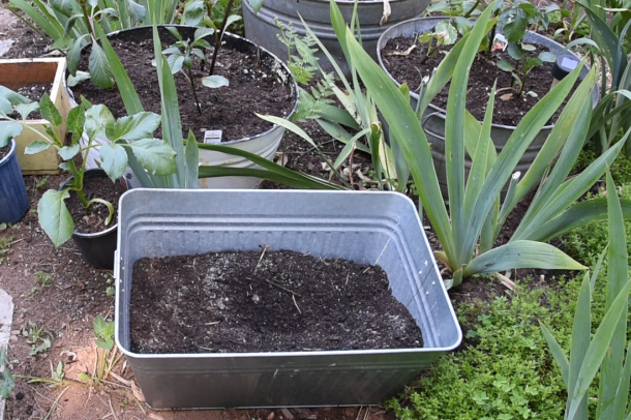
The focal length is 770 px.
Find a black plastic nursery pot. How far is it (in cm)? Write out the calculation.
Position in the image: (98, 240)
Endpoints: (89, 170), (101, 268)
Apparent size = √((101 − 89)² + (268 − 170)²) = 99 px
Physical size ≈ 17.3 cm
Depth = focal length × physical size ÷ apparent size = 770 × 17.3 ÷ 99 = 134.6 cm
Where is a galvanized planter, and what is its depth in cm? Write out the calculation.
Position in the image: (301, 233)
Endpoints: (118, 279), (450, 304)
Apparent size = √((450 − 118)² + (304 − 279)²) = 333 px
Physical size ≈ 52.1 cm
Depth = focal length × physical size ÷ apparent size = 770 × 52.1 ÷ 333 = 120.5 cm
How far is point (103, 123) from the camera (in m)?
1.138
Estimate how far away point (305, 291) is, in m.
1.253
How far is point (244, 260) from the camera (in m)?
1.276
